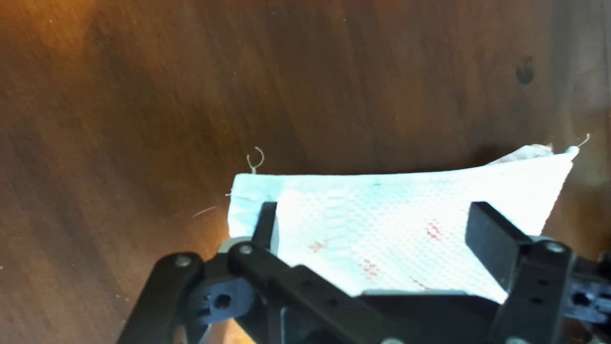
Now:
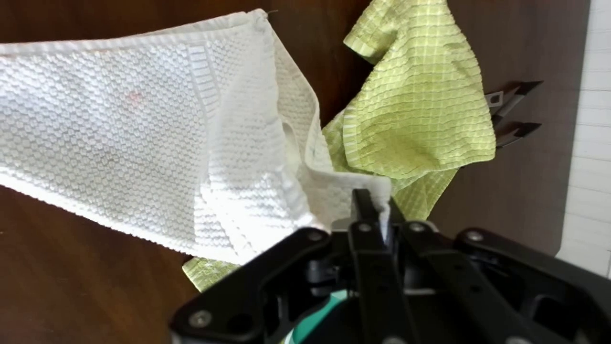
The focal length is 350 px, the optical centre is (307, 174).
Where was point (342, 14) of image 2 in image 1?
out of view
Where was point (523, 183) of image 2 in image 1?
out of view
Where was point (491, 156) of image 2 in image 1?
out of view
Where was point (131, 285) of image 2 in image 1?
out of view
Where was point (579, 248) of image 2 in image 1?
out of view
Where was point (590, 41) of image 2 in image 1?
out of view
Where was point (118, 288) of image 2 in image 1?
out of view
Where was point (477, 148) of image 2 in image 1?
out of view
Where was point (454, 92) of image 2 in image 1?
out of view
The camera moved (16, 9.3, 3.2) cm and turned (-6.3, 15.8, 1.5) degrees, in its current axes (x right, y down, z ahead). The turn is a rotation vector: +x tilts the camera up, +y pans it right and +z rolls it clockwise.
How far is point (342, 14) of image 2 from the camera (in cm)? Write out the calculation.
In image 1: out of view, so can't triangulate
Estimated depth ≈ 35.8 cm
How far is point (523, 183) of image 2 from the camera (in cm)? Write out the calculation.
In image 1: out of view, so can't triangulate
Estimated depth ≈ 78.0 cm
